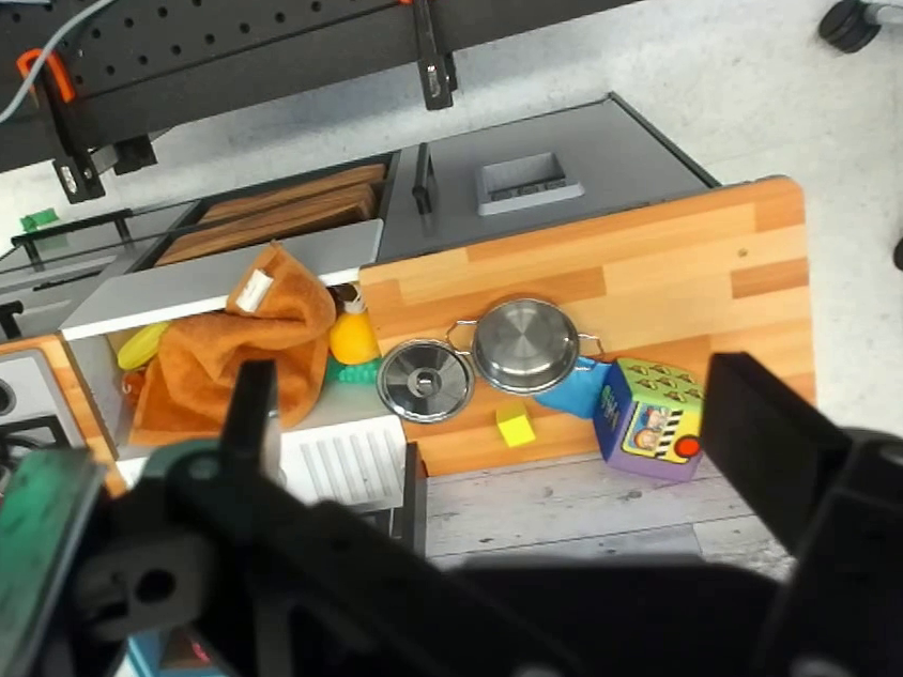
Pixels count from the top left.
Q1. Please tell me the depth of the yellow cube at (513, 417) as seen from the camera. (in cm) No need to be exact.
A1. Approximately 77 cm.

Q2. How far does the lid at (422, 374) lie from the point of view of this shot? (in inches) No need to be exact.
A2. Approximately 31 in.

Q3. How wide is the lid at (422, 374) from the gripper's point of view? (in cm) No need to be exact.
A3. Approximately 9 cm.

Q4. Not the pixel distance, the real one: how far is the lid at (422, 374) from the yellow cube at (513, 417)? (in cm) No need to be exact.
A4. Approximately 10 cm.

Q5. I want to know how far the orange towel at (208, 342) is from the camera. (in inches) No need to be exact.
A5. Approximately 31 in.

